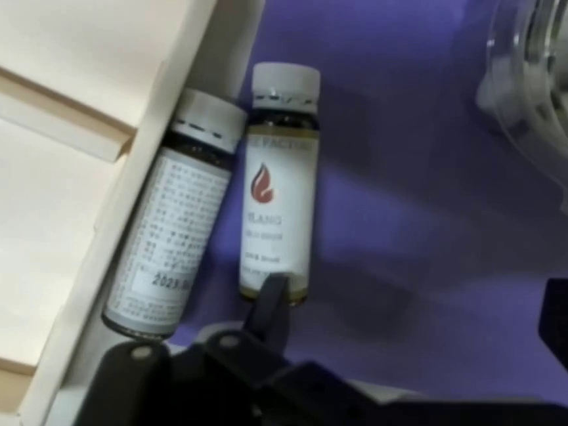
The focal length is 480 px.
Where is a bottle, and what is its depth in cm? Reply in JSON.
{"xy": [188, 181], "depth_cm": 14.6}
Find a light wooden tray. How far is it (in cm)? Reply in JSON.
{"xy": [18, 204], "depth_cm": 15.1}
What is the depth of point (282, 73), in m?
0.14
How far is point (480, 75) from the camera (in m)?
0.20
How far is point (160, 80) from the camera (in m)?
0.14
